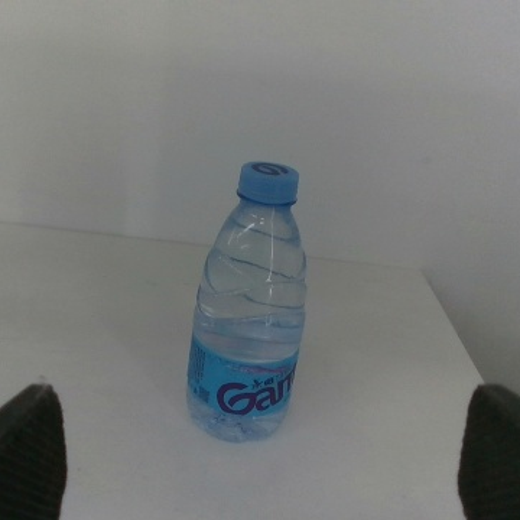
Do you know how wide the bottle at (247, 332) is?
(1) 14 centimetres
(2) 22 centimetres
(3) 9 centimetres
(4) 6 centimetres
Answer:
4
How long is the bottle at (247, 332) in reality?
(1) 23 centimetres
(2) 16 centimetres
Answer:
2
